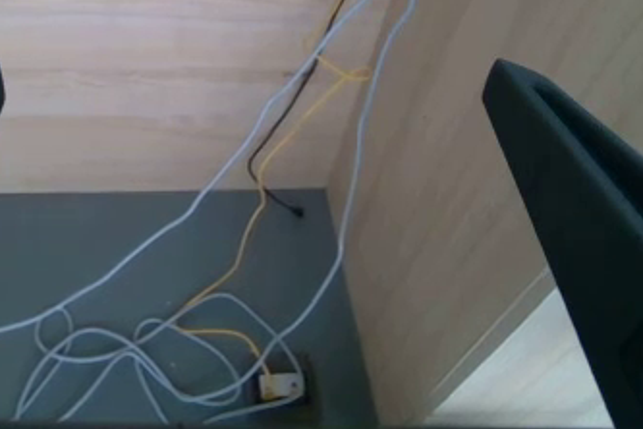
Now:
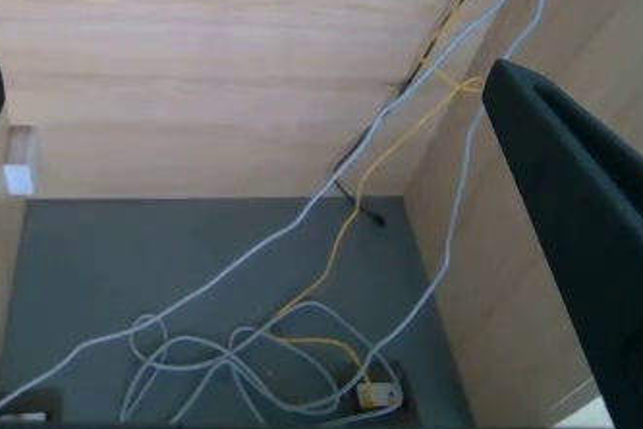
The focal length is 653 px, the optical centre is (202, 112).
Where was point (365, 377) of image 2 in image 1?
[264, 368]
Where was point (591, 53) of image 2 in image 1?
[456, 37]
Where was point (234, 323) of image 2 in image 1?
[141, 315]
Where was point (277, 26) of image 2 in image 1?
[167, 16]
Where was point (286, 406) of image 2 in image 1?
[185, 397]
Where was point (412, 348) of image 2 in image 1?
[317, 339]
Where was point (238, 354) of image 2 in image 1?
[141, 346]
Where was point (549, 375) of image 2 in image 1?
[431, 360]
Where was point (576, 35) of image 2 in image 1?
[445, 21]
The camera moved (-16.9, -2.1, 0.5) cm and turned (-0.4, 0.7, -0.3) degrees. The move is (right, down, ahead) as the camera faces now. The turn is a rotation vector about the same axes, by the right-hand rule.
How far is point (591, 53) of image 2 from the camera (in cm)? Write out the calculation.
Same point in image 1: (456, 37)
Lens distortion: small
With the camera's turn undone = (456, 37) rotated by (0.4, -0.7, 0.3) degrees = (447, 34)
Parallax in x = 447 - 591 = -144 px
Pixels from centre = 447 - 202 = 245 px
Depth = (focal length * move right - pixels from centre * move ahead) / parallax = (653 * (-16.9) - 245 * 0.5) / (-144) = (-11035.7 - 122.5) / (-144) = -11158.2 / (-144) = 77.5 cm
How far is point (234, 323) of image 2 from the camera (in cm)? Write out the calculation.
Same point in image 1: (141, 315)
Lens distortion: small
With the camera's turn undone = (141, 315) rotated by (0.4, -0.7, 0.3) degrees = (132, 310)
Parallax in x = 132 - 234 = -102 px
Pixels from centre = 132 - 202 = -70 px
Depth = (focal length * move right - pixels from centre * move ahead) / parallax = (653 * (-16.9) - (-70) * 0.5) / (-102) = (-11035.7 - (-35)) / (-102) = -11000.7 / (-102) = 107.9 cm
